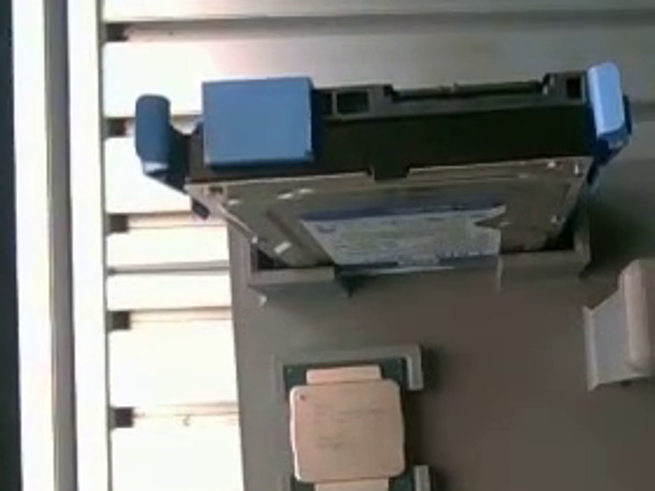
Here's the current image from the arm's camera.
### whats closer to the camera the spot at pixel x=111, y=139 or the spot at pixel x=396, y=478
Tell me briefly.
Should be the spot at pixel x=396, y=478.

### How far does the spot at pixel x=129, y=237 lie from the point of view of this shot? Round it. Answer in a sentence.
It's roughly 16 inches from the lens.

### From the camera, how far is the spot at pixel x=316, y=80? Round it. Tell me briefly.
Somewhere near 16 inches.

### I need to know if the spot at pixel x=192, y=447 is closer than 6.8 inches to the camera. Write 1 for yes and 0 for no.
0

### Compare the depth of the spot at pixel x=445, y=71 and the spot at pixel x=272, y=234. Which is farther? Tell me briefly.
The spot at pixel x=445, y=71.

